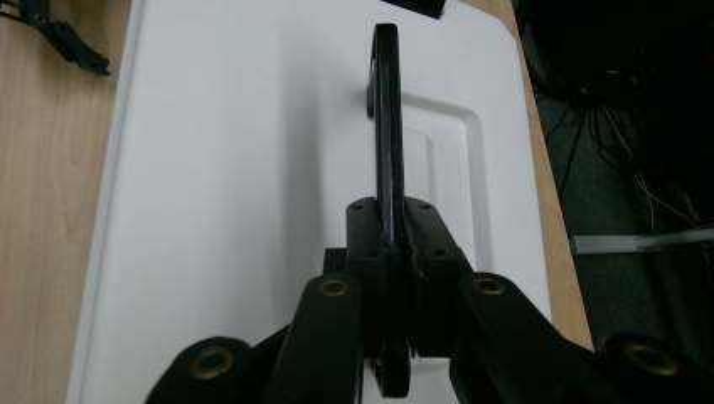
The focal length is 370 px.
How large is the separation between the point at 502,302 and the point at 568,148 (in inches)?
64.27

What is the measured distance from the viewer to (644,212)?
5.093ft

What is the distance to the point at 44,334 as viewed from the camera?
0.23 m

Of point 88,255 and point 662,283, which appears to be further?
point 662,283

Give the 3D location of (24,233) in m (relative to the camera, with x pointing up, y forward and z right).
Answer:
(-0.021, 0.237, -0.216)

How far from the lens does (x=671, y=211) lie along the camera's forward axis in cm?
156.4

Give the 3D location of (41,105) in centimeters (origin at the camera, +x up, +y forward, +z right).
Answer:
(6.8, 25.6, -22.2)

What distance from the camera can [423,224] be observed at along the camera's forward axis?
0.09 meters

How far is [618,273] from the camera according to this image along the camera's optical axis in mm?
1408

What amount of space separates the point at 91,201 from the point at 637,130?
2.08 meters

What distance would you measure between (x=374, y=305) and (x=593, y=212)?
5.359 feet

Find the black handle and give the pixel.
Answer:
(384,127)

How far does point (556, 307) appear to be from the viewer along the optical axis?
39.9 cm

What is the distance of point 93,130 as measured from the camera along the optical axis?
0.27 metres

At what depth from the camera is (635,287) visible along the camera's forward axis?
56.18 inches

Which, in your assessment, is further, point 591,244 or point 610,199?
point 610,199

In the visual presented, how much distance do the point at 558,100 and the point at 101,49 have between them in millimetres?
1627

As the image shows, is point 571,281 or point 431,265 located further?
point 571,281
